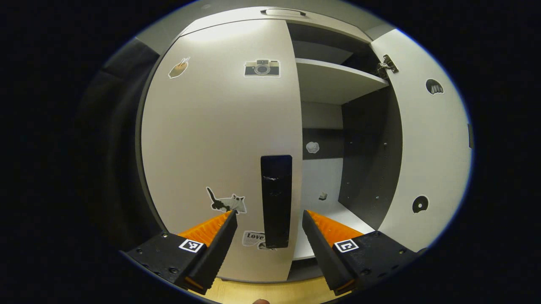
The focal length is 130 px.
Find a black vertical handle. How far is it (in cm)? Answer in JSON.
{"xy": [276, 200], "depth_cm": 12.6}
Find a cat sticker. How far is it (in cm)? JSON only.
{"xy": [226, 202], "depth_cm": 16.5}
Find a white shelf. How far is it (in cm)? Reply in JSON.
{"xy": [334, 80], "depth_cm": 24.3}
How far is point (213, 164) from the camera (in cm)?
15.9
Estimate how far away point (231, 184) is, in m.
0.162
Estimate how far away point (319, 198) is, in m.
0.488
